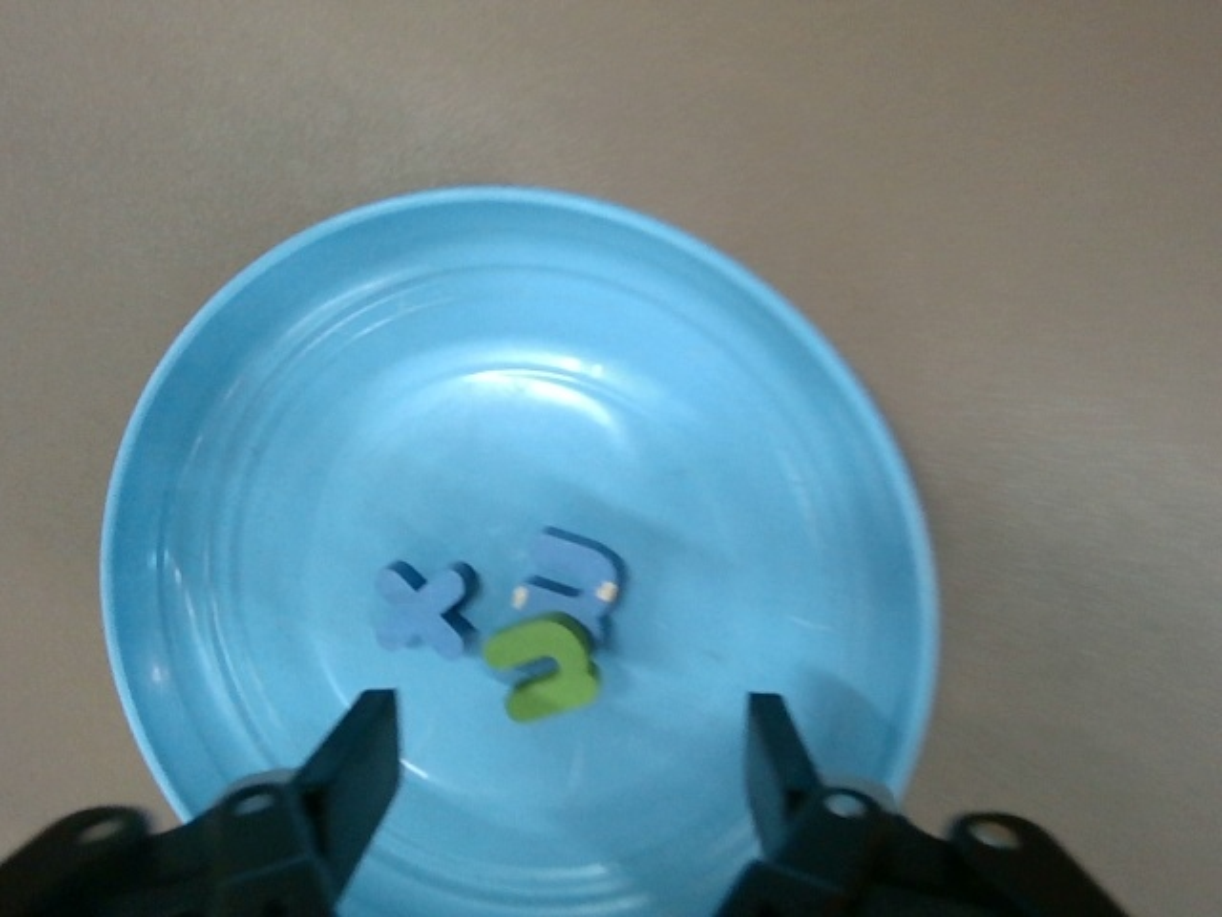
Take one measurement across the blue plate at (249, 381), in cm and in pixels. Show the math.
Actual size ≈ 19.3 cm
Edge pixels: (102, 552), (930, 552)
Size in the image = 930 − 102 = 828 px
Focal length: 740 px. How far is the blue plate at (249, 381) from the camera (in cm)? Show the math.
Depth = focal length × actual size ÷ size in the image = 740 × 19.3 ÷ 828 = 17.2 cm
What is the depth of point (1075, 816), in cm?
18.8
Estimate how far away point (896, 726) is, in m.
0.17
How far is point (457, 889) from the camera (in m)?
0.20
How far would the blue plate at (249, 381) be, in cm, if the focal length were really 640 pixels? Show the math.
Depth = focal length × actual size ÷ size in the image = 640 × 19.3 ÷ 828 = 14.9 cm
